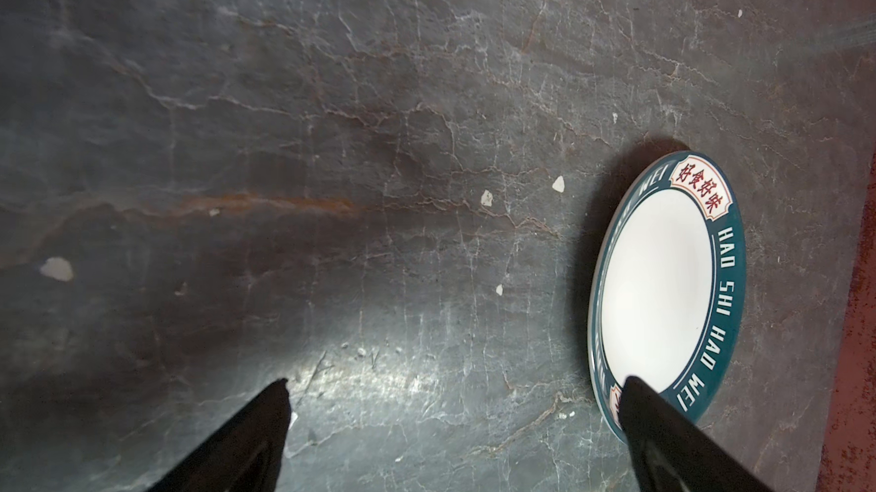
Is the teal-rimmed plate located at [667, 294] less than 50 centimeters away from the gripper tips or not?
=> yes
